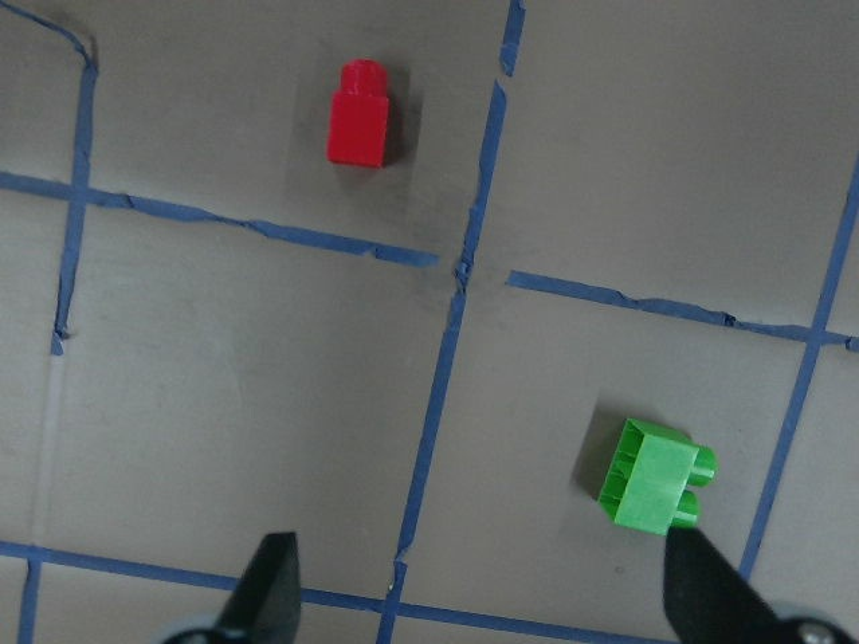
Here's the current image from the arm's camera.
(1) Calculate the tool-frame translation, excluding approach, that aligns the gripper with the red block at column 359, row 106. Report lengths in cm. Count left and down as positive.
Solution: [5.3, -15.5]
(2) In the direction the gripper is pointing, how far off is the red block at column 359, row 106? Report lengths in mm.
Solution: 202
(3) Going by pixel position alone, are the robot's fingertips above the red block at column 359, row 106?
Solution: no
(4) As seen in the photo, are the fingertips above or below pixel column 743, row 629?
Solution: above
